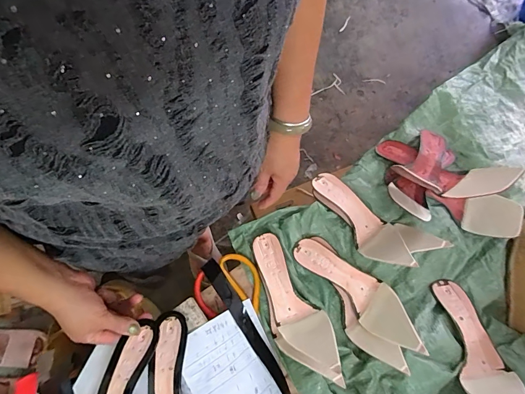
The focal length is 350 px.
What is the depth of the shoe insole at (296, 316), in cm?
53.5
